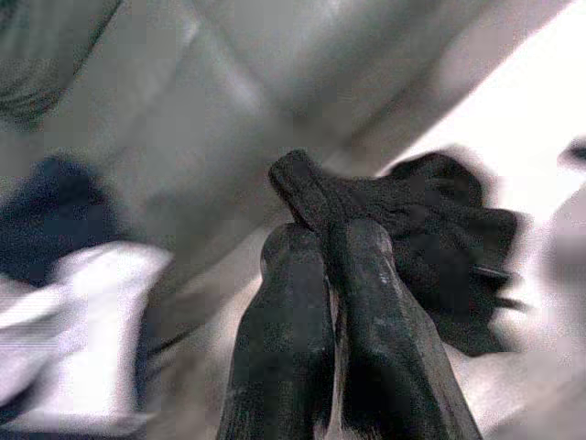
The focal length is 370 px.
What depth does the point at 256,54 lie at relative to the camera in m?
0.580

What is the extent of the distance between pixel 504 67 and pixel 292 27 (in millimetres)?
521

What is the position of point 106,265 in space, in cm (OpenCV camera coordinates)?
(-25.0, 5.9, 48.4)

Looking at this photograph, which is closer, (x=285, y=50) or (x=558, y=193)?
(x=285, y=50)

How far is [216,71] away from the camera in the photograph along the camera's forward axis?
619mm

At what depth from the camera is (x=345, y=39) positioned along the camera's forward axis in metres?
0.530

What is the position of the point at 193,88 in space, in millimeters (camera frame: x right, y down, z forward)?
(-181, -233, 648)

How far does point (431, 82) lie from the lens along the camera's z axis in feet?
2.851

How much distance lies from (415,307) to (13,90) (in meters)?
1.070

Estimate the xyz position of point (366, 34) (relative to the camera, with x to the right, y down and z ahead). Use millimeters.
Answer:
(101, -270, 532)

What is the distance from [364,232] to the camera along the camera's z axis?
0.086 metres

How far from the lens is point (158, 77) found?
2.344ft

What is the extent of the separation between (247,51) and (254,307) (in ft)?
1.975

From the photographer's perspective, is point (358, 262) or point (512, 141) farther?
point (512, 141)

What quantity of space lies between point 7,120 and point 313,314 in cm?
111.8

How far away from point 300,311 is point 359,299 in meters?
0.011

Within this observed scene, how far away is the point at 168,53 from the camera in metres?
0.712

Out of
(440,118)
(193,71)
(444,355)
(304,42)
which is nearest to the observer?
(444,355)

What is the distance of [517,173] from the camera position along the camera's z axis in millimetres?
760

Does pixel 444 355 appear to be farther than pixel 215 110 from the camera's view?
No

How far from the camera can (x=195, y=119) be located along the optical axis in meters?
0.627

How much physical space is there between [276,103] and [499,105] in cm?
52.3

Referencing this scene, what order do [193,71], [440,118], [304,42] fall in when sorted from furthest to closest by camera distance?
[440,118]
[193,71]
[304,42]
